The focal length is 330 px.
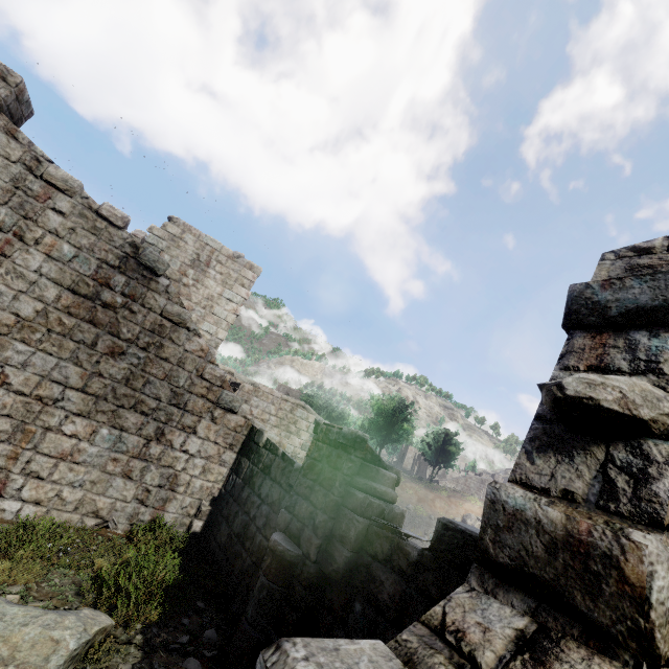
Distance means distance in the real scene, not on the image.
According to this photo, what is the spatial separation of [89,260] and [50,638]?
707 cm

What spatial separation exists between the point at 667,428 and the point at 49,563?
874 centimetres

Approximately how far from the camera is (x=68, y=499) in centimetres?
741

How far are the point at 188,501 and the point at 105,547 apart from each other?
6.73ft

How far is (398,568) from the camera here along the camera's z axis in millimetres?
4355

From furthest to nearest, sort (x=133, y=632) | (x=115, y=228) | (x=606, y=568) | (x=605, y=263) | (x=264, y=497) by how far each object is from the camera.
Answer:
(x=115, y=228)
(x=264, y=497)
(x=133, y=632)
(x=605, y=263)
(x=606, y=568)

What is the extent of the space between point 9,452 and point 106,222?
5451 millimetres

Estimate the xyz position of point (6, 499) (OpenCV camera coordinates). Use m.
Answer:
(-6.73, 3.38, 6.87)

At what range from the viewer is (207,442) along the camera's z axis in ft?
30.2

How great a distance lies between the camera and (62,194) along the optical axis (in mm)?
7727

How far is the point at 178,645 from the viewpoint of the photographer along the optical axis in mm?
4980

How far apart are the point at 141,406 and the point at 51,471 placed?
2.09 metres

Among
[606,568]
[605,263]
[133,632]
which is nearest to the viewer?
[606,568]

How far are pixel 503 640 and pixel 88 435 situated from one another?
29.4ft

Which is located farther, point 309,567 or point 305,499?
point 305,499

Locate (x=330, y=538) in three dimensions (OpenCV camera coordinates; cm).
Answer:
(-6, 317, 518)

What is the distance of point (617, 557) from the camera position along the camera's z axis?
1472mm

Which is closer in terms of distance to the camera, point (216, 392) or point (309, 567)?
point (309, 567)

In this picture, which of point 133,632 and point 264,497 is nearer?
point 133,632

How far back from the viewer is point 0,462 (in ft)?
22.5

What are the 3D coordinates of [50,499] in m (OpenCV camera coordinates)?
(-6.14, 3.56, 7.24)

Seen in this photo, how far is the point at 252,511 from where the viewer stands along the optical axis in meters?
7.58

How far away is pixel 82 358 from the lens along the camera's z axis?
7.70 meters
